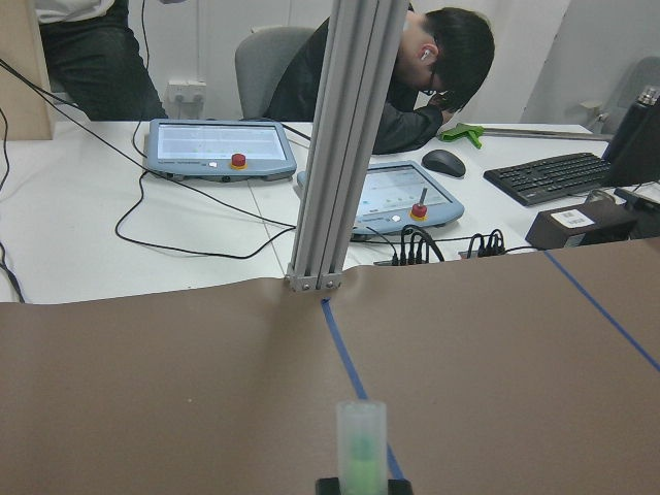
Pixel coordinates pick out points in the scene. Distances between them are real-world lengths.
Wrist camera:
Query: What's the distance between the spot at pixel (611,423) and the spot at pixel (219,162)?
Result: 79.7 cm.
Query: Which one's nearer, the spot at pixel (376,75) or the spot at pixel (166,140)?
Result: The spot at pixel (376,75).
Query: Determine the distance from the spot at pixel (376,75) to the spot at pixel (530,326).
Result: 39.6 cm.
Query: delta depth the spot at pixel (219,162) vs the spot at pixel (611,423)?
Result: 44.1 cm.
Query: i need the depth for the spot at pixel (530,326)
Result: 64.6 cm.
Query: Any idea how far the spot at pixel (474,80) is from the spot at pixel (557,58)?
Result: 115.4 cm.
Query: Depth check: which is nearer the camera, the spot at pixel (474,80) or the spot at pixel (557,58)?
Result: The spot at pixel (474,80).
